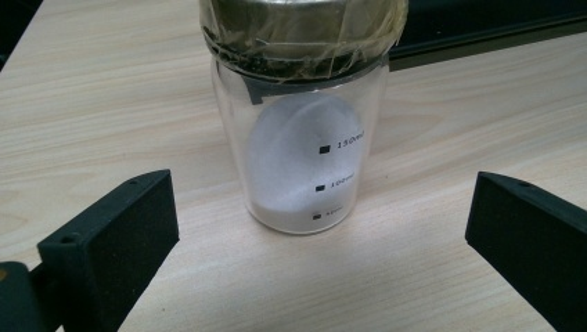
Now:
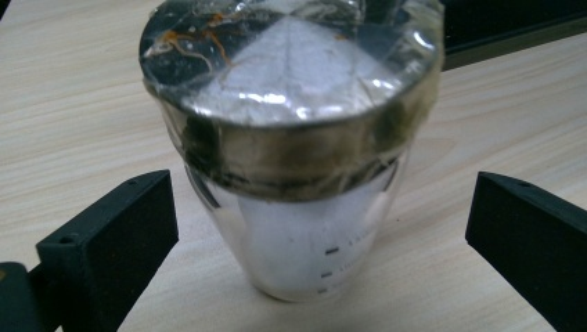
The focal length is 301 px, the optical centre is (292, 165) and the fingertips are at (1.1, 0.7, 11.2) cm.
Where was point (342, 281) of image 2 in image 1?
[335, 210]
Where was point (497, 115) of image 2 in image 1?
[480, 99]
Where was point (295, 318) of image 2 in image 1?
[294, 254]
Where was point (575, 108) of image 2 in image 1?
[550, 95]
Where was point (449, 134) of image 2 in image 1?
[436, 112]
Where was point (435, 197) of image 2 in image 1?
[420, 160]
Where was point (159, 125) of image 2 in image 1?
[180, 96]
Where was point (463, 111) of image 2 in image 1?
[449, 94]
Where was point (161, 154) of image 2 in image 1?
[179, 119]
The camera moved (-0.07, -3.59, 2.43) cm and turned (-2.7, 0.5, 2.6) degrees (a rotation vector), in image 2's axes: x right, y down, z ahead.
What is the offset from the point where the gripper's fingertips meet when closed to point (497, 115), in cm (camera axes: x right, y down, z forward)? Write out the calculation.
Match in image 1: (480, 99)
Lens distortion: small
With the camera's turn undone = (480, 99) rotated by (2.7, -0.5, -2.6) degrees = (475, 76)
Shift in y = 76 - 115 = -39 px
Pixels from centre = 76 - 165 = -89 px
Depth = (focal length * move down - pixels from centre * move ahead) / shift = (301 * (-3.59) - (-89) * 2.43) / (-39) = (-1080.59 - (-216.27)) / (-39) = -864.32 / (-39) = 22.2 cm
Right of the camera: about 15.4 cm
Down from the camera: about -3.7 cm
Offset = (right, down, depth) - fingertips = (15.4, -3.7, 22.2) - (1.1, 0.7, 11.2) = (14.3, -4.4, 11.0) cm
Between the fingers? no
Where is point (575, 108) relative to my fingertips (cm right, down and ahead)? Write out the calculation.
Match in image 1: (550, 95)
Lens distortion: small
With the camera's turn undone = (550, 95) rotated by (2.7, -0.5, -2.6) degrees = (545, 69)
Shift in y = 69 - 108 = -39 px
Pixels from centre = 69 - 165 = -96 px
Depth = (focal length * move down - pixels from centre * move ahead) / shift = (301 * (-3.59) - (-96) * 2.43) / (-39) = (-1080.59 - (-233.28)) / (-39) = -847.31 / (-39) = 21.7 cm
Right of the camera: about 20.6 cm
Down from the camera: about -4.2 cm
Offset = (right, down, depth) - fingertips = (20.6, -4.2, 21.7) - (1.1, 0.7, 11.2) = (19.5, -4.9, 10.5) cm
Between the fingers? no
